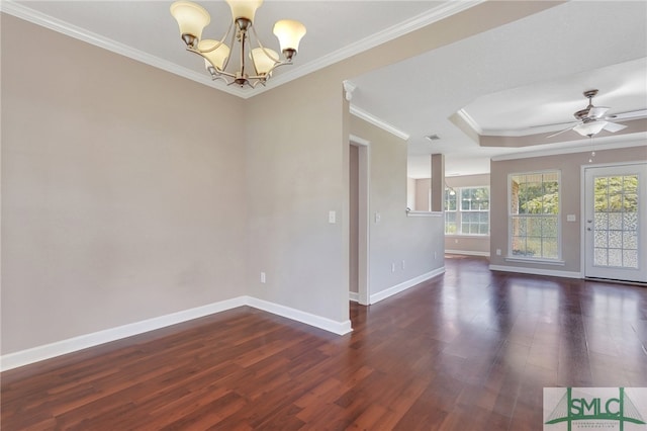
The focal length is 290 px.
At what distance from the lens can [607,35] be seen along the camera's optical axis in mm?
2119

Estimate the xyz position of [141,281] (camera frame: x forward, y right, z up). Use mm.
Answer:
(2922, -1823, -661)

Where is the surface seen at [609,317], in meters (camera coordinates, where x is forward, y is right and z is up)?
(3.43, 3.35, -1.19)

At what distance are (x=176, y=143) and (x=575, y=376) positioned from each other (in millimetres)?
4101

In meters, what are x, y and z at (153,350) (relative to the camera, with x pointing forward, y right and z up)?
(2.55, -1.49, -1.18)

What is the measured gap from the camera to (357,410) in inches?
69.6

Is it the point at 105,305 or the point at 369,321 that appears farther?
the point at 369,321

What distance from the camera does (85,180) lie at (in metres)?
2.60

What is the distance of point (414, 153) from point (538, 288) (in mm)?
3257

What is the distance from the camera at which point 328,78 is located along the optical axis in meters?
2.99

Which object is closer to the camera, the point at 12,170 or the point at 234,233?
the point at 12,170

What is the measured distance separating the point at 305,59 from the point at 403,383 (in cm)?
300

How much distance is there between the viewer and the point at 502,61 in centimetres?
249

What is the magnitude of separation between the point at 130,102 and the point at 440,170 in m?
5.37

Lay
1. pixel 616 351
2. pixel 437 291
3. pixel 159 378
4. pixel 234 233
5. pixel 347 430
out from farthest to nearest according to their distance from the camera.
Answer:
1. pixel 437 291
2. pixel 234 233
3. pixel 616 351
4. pixel 159 378
5. pixel 347 430

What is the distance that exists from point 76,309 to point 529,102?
580 centimetres

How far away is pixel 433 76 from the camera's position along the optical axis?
2.78 m

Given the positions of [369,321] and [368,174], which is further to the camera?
[368,174]

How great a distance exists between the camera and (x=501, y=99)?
4008mm

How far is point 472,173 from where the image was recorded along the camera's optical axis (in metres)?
8.98

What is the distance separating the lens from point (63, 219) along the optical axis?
2.48 m

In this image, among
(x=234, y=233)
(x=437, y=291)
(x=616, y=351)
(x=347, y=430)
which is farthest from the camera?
(x=437, y=291)

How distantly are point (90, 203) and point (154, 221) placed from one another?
21.6 inches
